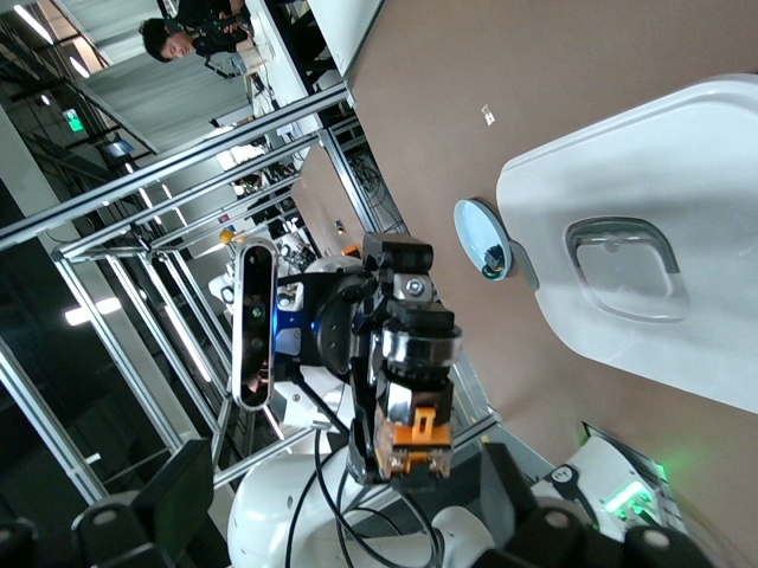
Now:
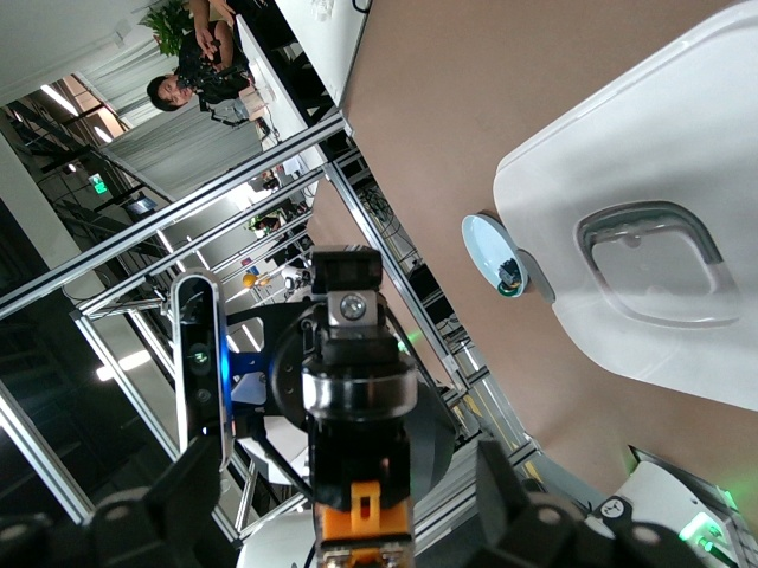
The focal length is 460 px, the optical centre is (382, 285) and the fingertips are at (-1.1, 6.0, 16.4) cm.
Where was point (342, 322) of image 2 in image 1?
[407, 297]
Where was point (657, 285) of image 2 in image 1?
[627, 285]
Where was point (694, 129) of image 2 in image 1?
[673, 168]
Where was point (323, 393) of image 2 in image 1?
[399, 345]
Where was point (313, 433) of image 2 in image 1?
[380, 374]
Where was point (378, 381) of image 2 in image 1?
[438, 341]
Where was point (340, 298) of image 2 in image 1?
[406, 279]
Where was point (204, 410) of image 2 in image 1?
[256, 355]
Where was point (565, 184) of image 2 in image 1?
[562, 191]
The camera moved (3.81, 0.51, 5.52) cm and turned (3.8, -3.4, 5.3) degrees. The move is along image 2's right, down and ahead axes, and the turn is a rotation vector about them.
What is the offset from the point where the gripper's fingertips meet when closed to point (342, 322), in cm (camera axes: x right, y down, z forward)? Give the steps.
Same point in image 1: (407, 297)
Lens distortion: small
Without the rotation = (407, 297) rotated by (-3.8, 3.4, -5.3) degrees = (437, 324)
Shift in x = 437 - 342 = 95 px
Pixels from centre = 437 - 382 = 55 px
Depth = (focal length * move right - pixels from centre * move ahead) / shift = (460 * 3.81 - 55 * 5.52) / 95 = (1752.6 - 303.6) / 95 = 1449 / 95 = 15.3 cm
Right of the camera = (x - centre x) * depth / focal length = (342 - 382) * 15.3 / 460 = -1.3 cm
Down from the camera = (y - centre y) * depth / focal length = (322 - 285) * 15.3 / 460 = 1.2 cm
Offset = (right, down, depth) - fingertips = (-1.3, 1.2, 15.3) - (-1.1, 6.0, 16.4) = (-0.2, -4.8, -1.1) cm
Would closing now pinch that exact spot? no
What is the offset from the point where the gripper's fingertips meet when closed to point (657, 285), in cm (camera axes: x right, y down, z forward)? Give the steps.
Same point in image 1: (627, 285)
Lens distortion: small
Without the rotation = (627, 285) rotated by (-3.8, 3.4, -5.3) degrees = (664, 291)
Shift in x = 664 - 657 = 7 px, too small to triangulate
Depth ~ 31.0 cm
Right of the camera ~ 18.8 cm
Down from the camera ~ 0.0 cm
Offset = (right, down, depth) - fingertips = (18.8, 0.0, 31.0) - (-1.1, 6.0, 16.4) = (19.9, -6.0, 14.6) cm
Would closing now pinch that exact spot? no
